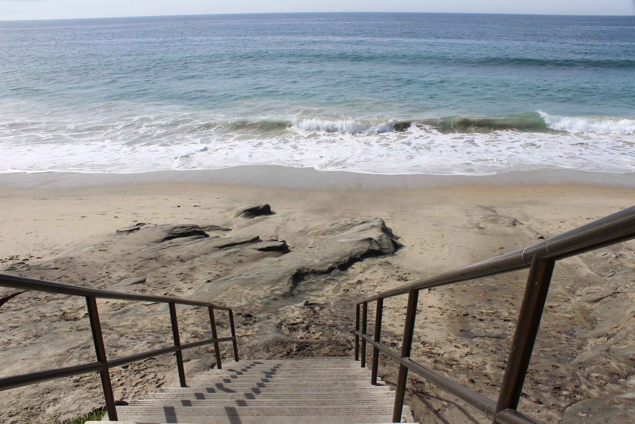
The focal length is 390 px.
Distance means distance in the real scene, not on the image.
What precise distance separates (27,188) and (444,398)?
12681 millimetres

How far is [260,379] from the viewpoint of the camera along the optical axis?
316 cm

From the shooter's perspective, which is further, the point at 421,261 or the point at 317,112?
the point at 317,112

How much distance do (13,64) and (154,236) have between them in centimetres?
4179

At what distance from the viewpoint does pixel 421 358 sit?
3.73 meters

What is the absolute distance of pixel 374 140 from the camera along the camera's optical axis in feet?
53.4

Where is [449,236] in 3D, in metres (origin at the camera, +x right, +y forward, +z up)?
(2.74, 8.03, -0.51)

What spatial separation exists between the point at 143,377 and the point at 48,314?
76.0 inches

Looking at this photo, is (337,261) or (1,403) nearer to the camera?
(1,403)

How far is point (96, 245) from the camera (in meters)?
7.07

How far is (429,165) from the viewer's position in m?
13.2

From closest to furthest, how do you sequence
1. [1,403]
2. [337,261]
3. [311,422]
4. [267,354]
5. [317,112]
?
[311,422] < [1,403] < [267,354] < [337,261] < [317,112]

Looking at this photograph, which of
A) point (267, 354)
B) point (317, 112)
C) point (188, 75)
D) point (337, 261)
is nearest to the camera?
point (267, 354)

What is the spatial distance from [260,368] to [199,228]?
16.3 ft

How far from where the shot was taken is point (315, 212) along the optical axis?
9758 millimetres

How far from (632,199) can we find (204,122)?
54.7 feet

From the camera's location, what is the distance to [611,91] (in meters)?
24.5

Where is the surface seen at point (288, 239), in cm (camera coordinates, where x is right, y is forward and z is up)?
(-61, 816, -57)

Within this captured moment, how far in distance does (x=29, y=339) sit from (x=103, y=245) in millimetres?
3408

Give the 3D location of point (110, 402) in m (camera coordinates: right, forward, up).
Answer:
(-1.05, 1.97, -0.96)

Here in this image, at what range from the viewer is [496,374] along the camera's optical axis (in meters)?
3.30

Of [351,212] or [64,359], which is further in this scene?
[351,212]

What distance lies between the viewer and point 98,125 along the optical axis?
1784 cm
